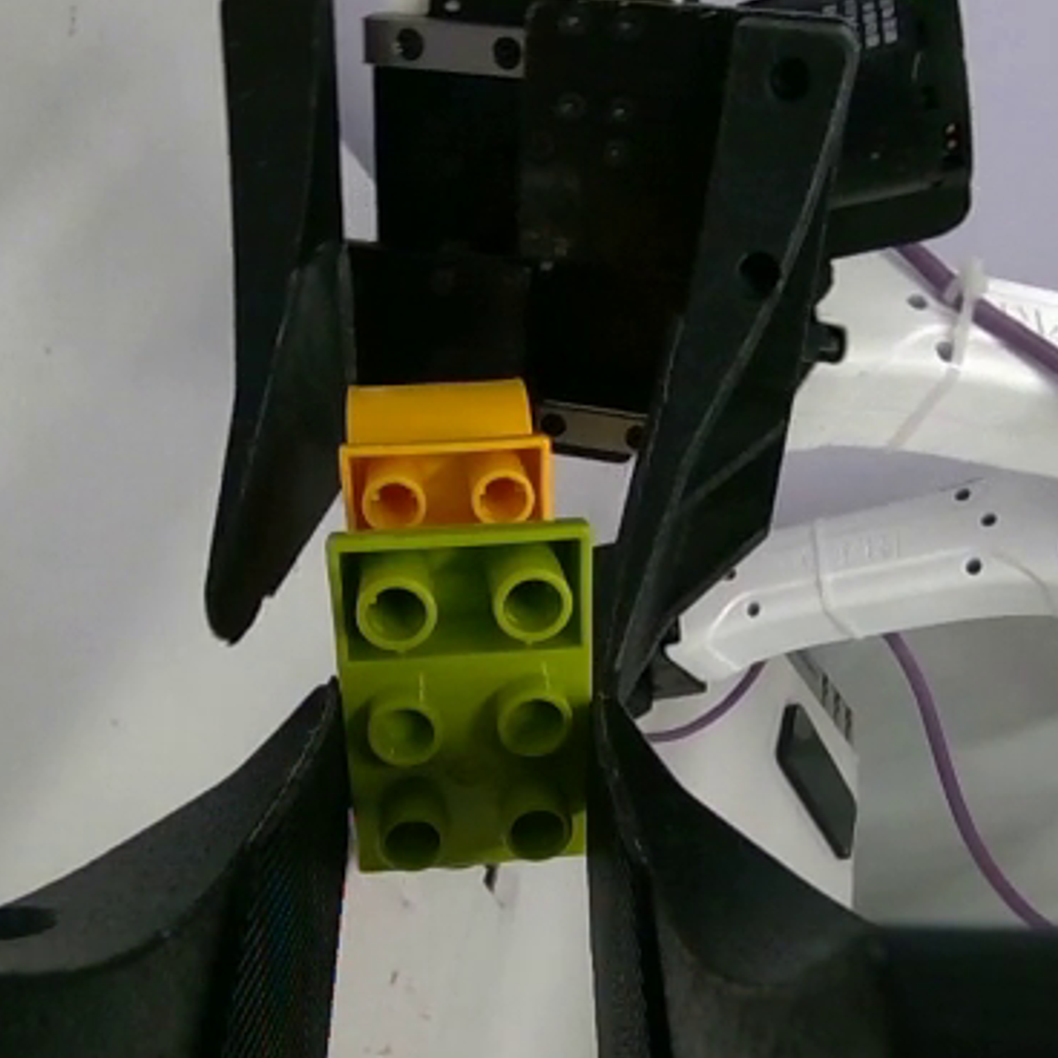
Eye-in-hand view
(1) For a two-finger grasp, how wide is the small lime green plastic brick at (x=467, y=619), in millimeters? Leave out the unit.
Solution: 30
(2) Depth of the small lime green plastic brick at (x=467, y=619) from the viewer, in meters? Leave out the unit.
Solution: 0.135
